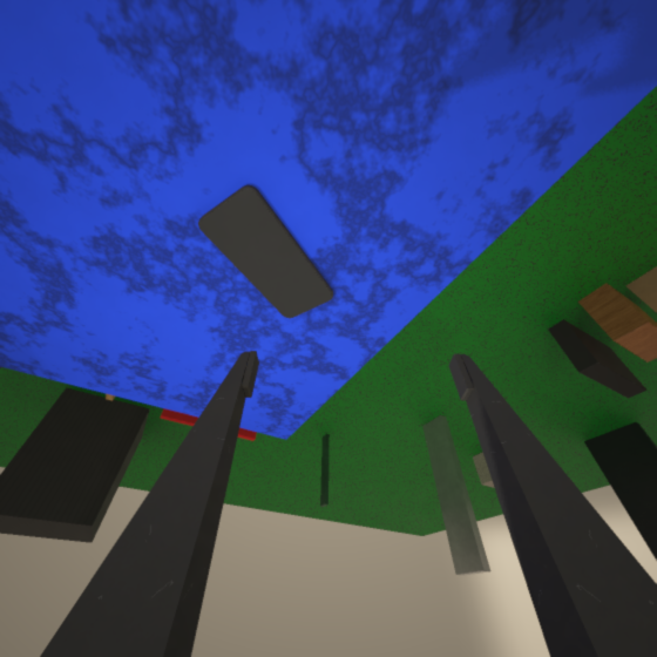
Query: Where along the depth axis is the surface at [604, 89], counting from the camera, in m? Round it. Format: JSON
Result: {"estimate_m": 0.24}
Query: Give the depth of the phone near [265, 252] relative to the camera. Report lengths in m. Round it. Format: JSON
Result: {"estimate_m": 0.33}
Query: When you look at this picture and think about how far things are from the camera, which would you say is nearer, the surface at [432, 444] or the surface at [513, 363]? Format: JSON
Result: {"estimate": "surface at [513, 363]"}
